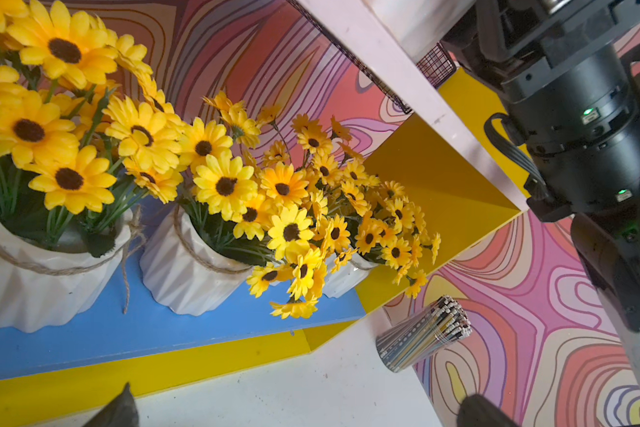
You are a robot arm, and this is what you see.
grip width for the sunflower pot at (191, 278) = 8 centimeters
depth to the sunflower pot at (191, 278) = 27 centimeters
